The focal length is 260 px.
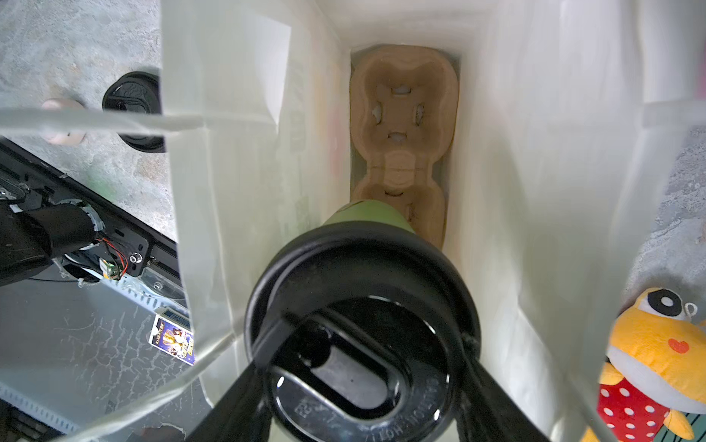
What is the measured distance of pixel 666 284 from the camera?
12.26 inches

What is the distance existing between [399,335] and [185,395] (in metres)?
0.563

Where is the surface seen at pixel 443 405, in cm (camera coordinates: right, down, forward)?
(2.7, 5.1, 7.6)

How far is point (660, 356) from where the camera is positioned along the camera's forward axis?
0.269 meters

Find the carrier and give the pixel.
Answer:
[402,109]

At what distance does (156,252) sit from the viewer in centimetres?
40.0

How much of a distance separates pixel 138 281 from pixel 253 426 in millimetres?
456

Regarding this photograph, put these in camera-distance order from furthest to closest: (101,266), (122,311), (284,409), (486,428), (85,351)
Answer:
(85,351) → (122,311) → (101,266) → (284,409) → (486,428)

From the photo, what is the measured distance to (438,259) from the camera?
0.274 ft

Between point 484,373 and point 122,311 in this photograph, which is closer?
point 484,373

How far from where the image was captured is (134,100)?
314mm

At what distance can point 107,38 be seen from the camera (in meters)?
0.326

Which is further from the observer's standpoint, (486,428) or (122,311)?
(122,311)

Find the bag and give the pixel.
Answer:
[232, 189]

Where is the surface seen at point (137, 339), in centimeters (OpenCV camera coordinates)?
(-36.0, 18.5, 44.9)

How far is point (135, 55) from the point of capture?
12.87 inches

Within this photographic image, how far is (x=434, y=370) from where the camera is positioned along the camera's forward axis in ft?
0.252

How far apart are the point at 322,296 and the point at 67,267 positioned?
0.558m

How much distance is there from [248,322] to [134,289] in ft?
1.479
